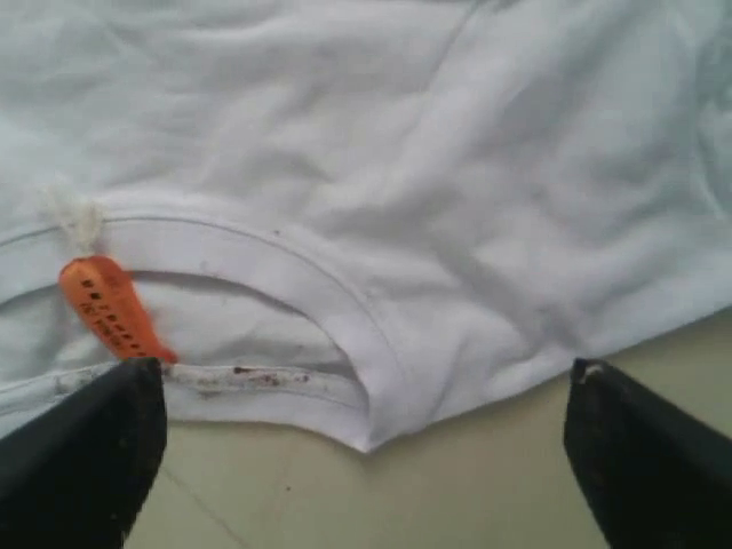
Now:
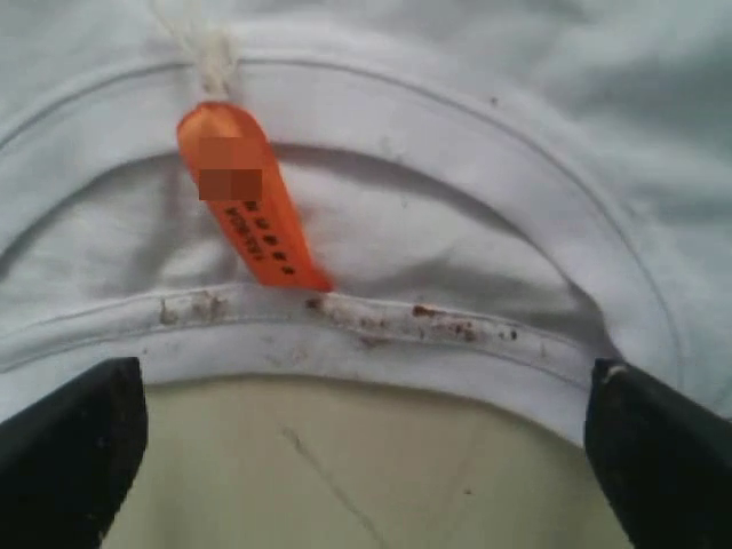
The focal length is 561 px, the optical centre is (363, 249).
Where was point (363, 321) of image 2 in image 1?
[200, 381]
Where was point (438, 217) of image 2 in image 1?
[247, 308]
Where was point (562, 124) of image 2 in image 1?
[319, 246]
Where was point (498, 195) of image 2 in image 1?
[283, 291]
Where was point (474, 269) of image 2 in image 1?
[274, 338]
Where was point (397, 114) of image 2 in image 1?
[212, 246]
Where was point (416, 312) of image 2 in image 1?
[236, 371]
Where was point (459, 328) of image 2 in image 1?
[268, 378]
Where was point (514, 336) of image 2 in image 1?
[306, 379]
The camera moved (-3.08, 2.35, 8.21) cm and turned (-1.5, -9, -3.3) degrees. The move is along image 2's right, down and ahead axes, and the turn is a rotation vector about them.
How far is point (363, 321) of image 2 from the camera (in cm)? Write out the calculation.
Match in image 1: (200, 381)
Lens distortion: small
Without the rotation = (200, 381) rotated by (1.5, 9, 3.3) degrees = (286, 355)
Parallax in x = 286 − 363 = -77 px
Pixels from centre = 286 − 363 = -77 px
Depth = (focal length × move right − pixels from centre × move ahead) / parallax = (561 × (-3.08) − (-77) × 8.21) / (-77) = (-1727.88 − (-632.17)) / (-77) = -1095.71 / (-77) = 14.2 cm
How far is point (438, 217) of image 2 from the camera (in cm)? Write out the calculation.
Match in image 1: (247, 308)
Lens distortion: small
Without the rotation = (247, 308) rotated by (1.5, 9, 3.3) degrees = (334, 288)
Parallax in x = 334 − 438 = -104 px
Pixels from centre = 334 − 363 = -29 px
Depth = (focal length × move right − pixels from centre × move ahead) / parallax = (561 × (-3.08) − (-29) × 8.21) / (-104) = (-1727.88 − (-238.09)) / (-104) = -1489.79 / (-104) = 14.3 cm
